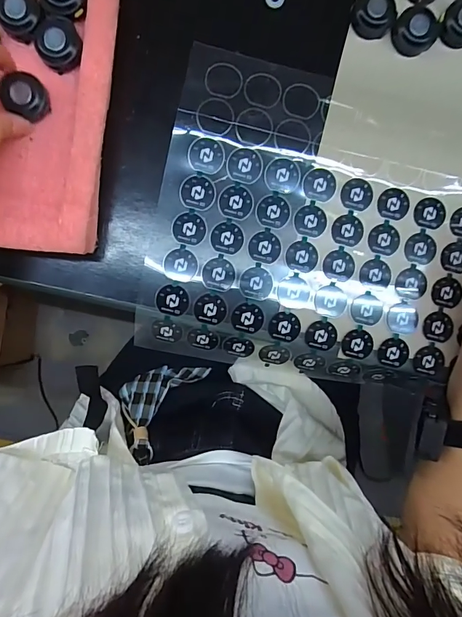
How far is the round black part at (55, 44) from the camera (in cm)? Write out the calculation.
Endpoints: (59, 16), (59, 74)
Real span: about 3.8 cm
Span in pixels = 74 - 16 = 58 px
Focal length: about 380 px
Distance = focal length * real span / span in pixels = 380 * 3.8 / 58 = 24.9 cm
